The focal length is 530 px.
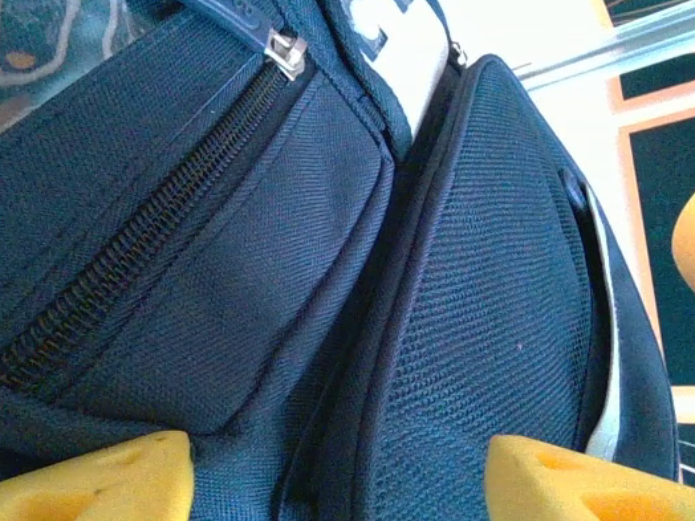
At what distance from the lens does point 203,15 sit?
124mm

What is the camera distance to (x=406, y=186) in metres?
0.173

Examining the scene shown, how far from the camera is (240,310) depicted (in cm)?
11.4

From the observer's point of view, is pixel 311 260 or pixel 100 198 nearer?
pixel 100 198

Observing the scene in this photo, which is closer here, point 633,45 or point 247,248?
point 247,248

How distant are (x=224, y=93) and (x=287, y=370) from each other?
6.8 centimetres

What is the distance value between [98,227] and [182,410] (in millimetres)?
38

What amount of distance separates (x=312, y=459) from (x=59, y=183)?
3.15 inches

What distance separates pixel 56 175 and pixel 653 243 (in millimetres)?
685

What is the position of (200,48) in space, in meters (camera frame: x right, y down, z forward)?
(-0.035, -0.050, 0.123)

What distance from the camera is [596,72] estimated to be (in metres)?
0.673

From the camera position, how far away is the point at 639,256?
0.642m

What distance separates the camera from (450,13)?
52.6cm

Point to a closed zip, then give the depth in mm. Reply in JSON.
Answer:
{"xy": [121, 281], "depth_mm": 98}

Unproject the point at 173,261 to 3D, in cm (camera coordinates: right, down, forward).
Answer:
(-3.6, 0.0, 10.6)

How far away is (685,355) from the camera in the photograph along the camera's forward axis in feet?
1.995

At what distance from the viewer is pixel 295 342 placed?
0.123 m

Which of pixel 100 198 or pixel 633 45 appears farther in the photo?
pixel 633 45
